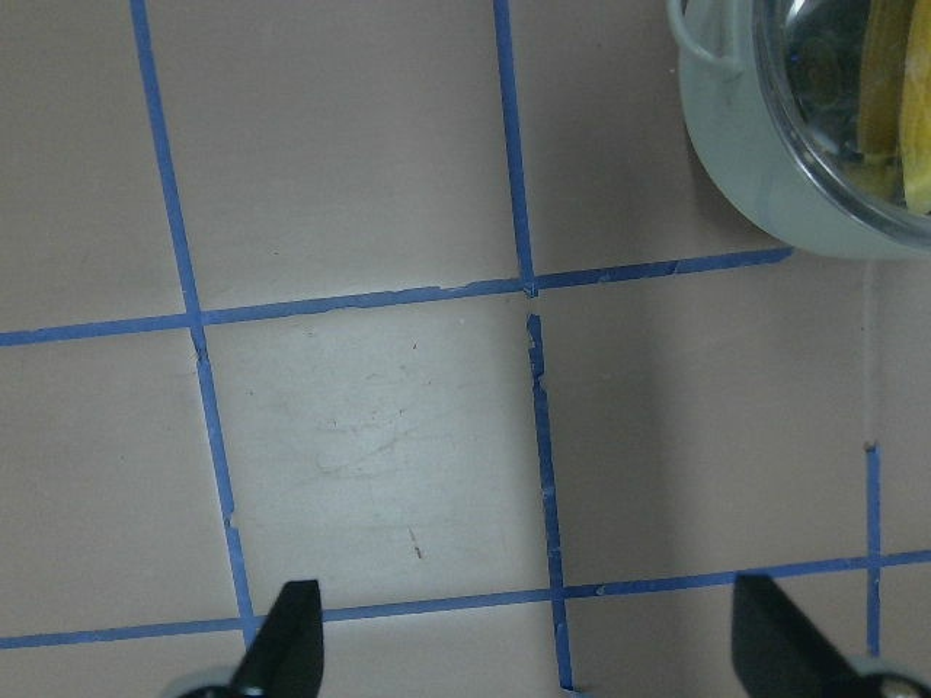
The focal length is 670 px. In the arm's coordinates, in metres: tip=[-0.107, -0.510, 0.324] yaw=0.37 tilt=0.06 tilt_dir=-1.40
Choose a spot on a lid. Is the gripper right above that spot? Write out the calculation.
Lid: pixel (845, 64)
Going straight down, the gripper lands at: (492, 355)
Error right in the image ≈ 0.211 m
Error up in the image ≈ 0.185 m
Image right, in the arm's axes = (cos(yaw), sin(yaw)) = (cos(0.37), sin(0.37)) = (0.932, 0.362)
Image up, in the arm's axes = (-sin(yaw), cos(yaw)) = (-0.362, 0.932)
Move = error right * image right + error up * image up = 0.211 * (0.932, 0.362) + 0.185 * (-0.362, 0.932) = (0.130, 0.249) m
New position = tip + move = (-0.107, -0.510) + (0.130, 0.249) = (0.023, -0.261) m
Distance to move = sqrt(0.130^2 + 0.249^2) = 0.281 m
Lined up (within 0.02 m)? 0.281 >= 0.02, so no
